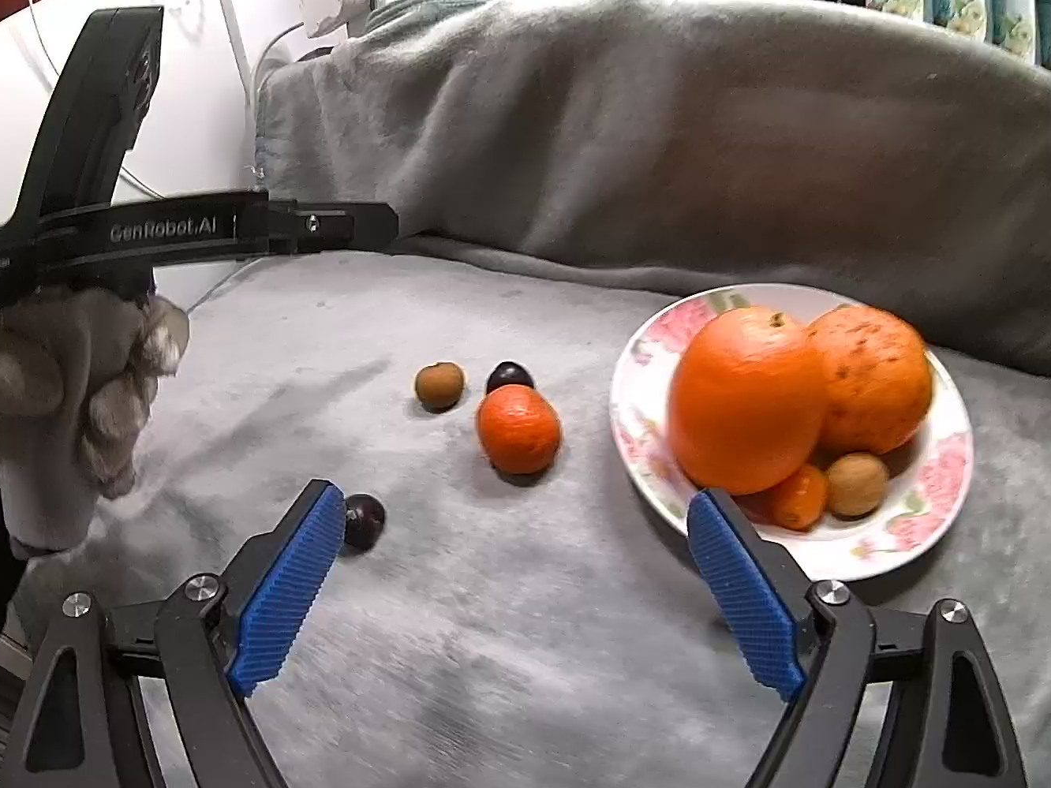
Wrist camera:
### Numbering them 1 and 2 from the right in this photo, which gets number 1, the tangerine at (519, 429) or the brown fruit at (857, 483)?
the brown fruit

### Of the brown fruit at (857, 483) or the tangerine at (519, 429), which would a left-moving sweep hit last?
the tangerine

